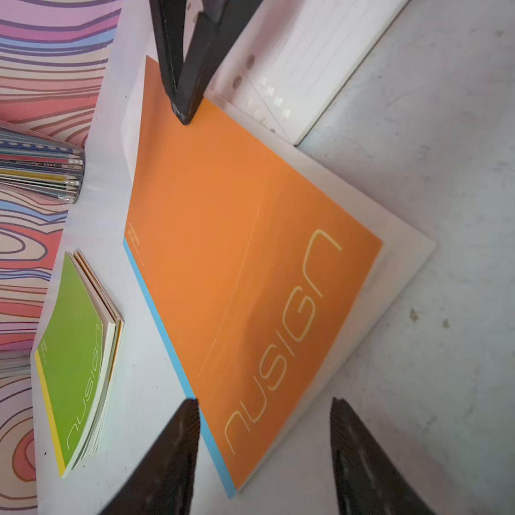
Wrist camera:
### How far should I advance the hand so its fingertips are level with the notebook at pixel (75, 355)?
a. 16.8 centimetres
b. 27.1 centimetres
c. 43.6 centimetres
a

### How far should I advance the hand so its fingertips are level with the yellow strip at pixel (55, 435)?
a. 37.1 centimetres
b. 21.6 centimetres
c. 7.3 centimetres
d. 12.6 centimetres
d

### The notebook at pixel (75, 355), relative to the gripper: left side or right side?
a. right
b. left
b

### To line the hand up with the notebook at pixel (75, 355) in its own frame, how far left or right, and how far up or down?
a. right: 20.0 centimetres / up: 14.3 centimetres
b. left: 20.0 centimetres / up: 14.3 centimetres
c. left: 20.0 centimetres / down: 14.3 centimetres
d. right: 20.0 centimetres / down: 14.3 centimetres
c

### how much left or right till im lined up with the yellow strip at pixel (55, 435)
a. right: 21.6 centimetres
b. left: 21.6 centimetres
b

